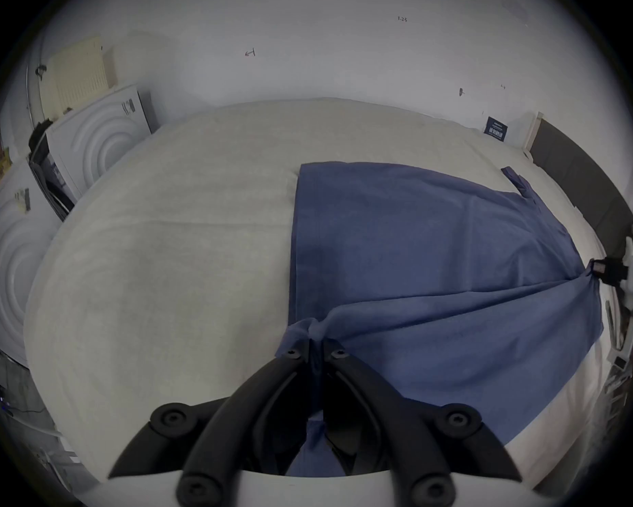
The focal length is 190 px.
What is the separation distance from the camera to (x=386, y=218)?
175 millimetres

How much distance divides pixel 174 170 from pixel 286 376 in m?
0.358

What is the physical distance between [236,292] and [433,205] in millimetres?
216

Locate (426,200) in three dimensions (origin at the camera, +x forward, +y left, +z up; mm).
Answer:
(193, -125, 60)

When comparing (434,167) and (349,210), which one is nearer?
(349,210)

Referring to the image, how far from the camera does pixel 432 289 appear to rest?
136 mm

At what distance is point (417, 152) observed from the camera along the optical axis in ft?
0.964

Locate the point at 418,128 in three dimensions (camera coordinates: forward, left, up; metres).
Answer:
(0.412, -0.279, 0.340)

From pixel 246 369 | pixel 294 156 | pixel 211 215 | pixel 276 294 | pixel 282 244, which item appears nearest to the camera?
pixel 246 369

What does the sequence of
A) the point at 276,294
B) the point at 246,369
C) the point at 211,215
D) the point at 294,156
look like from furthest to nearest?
the point at 294,156 > the point at 211,215 > the point at 276,294 > the point at 246,369

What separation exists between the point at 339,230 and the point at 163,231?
19.3 centimetres

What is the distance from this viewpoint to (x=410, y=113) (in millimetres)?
556

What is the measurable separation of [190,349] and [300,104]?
705mm

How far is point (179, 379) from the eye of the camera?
95 mm

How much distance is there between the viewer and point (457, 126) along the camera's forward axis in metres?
0.569

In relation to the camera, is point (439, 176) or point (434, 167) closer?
point (439, 176)

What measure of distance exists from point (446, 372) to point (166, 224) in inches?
11.76

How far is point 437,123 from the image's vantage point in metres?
0.522

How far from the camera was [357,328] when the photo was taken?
11.8cm

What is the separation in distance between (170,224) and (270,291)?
0.499 ft

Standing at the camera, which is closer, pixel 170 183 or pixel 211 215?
pixel 211 215

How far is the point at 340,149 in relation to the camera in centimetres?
27.3

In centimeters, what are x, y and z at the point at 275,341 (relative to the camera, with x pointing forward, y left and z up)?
(11.8, 2.7, -5.8)
